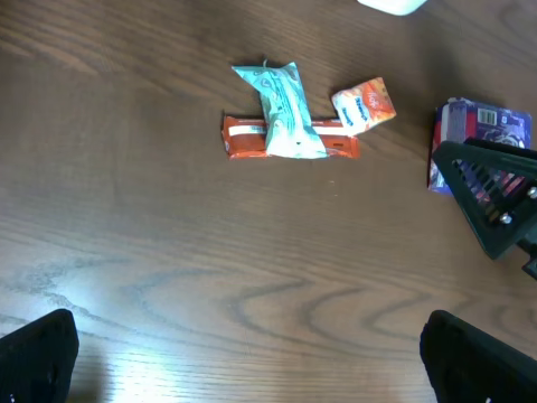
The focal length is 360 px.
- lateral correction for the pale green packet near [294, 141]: right
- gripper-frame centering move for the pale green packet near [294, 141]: right 2.0in, down 1.5in
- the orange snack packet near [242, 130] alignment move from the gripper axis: left 0.2in, down 1.3in
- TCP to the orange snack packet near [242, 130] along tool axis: 12.8in
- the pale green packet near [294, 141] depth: 14.9in
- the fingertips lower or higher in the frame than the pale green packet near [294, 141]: lower
